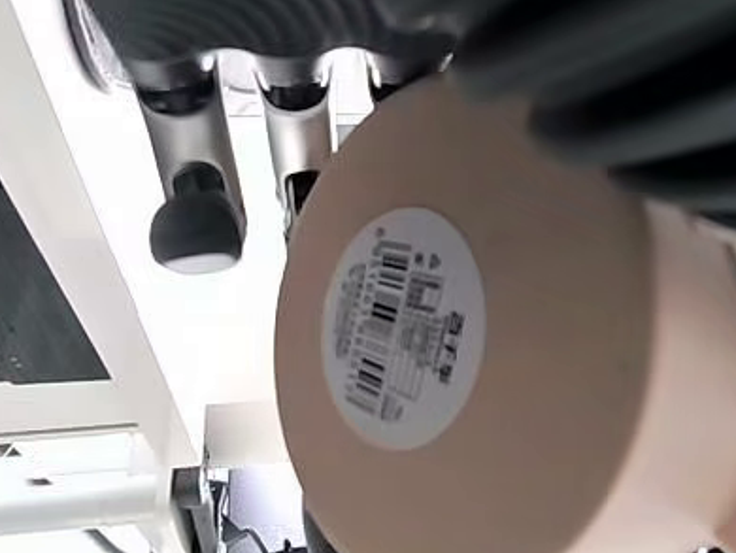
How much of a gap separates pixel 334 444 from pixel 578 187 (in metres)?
0.062

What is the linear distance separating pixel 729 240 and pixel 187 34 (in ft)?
0.241

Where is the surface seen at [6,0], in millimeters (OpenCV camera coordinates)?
(-138, -105, 236)

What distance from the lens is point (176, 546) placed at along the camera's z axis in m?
0.735

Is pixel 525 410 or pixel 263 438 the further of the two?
pixel 263 438

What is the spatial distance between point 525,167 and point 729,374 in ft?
0.115

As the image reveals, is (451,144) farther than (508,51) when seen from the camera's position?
Yes

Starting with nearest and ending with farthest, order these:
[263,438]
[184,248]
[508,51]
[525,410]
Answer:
[508,51], [525,410], [184,248], [263,438]

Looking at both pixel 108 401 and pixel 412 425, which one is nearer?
pixel 412 425

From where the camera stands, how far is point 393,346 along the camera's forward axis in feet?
0.310

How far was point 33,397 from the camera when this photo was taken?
52.9cm

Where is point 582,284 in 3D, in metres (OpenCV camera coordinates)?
(0.026, 0.001, 0.070)

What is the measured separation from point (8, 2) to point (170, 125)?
0.170 meters

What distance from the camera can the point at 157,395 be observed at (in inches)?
18.55

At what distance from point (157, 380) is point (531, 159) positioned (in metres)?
0.428

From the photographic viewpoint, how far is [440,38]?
0.321 ft

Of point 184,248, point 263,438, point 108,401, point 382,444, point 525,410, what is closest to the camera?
point 525,410

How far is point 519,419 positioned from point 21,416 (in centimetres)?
60.5

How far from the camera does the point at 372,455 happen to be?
9.8 cm

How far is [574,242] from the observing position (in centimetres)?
7.1

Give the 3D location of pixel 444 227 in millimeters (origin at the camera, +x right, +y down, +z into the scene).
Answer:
(11, -7, 86)

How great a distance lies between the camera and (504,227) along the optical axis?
7.8 cm

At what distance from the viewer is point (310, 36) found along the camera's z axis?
0.265ft
